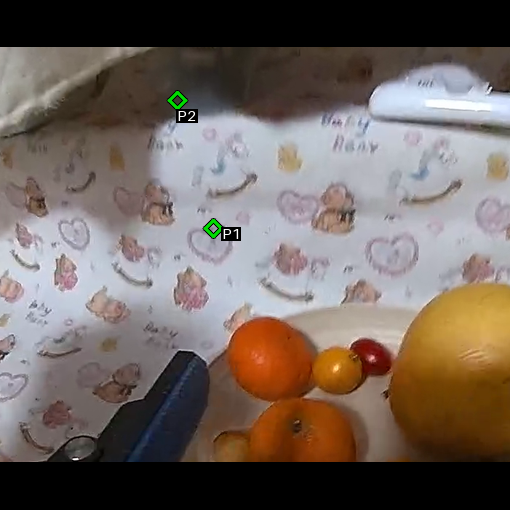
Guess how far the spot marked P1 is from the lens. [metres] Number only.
0.325
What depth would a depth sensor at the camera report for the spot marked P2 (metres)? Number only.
0.305
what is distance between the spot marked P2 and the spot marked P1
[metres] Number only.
0.096
